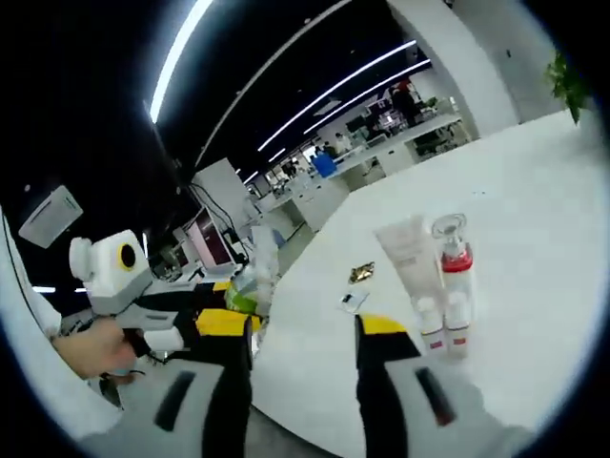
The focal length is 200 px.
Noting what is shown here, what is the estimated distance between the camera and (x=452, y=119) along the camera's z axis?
1552mm

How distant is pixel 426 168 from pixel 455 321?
2.882 feet

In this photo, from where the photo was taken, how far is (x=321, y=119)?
5.223 meters

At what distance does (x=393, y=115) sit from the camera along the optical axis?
12.519 feet

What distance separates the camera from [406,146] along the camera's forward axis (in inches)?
77.78

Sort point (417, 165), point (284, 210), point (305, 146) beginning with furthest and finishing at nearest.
1. point (305, 146)
2. point (284, 210)
3. point (417, 165)

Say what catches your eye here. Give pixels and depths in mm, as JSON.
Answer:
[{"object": "red-collared pump bottle", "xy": [455, 258], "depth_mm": 159}, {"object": "white tube", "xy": [410, 262], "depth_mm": 192}]

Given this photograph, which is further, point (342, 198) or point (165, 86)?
point (342, 198)

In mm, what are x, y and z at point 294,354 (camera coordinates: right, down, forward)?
(-19, 258, 349)

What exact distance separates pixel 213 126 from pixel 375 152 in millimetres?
2804

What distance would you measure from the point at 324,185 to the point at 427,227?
2.773 metres

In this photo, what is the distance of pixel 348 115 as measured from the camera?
502.6 cm

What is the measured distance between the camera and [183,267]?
1.448 meters

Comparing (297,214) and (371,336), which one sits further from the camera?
(297,214)

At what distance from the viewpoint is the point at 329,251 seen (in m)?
0.692

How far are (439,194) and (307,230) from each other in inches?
134.27

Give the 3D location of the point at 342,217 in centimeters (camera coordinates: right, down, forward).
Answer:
(18.6, -5.1, 93.4)

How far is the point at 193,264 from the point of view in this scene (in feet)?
4.584
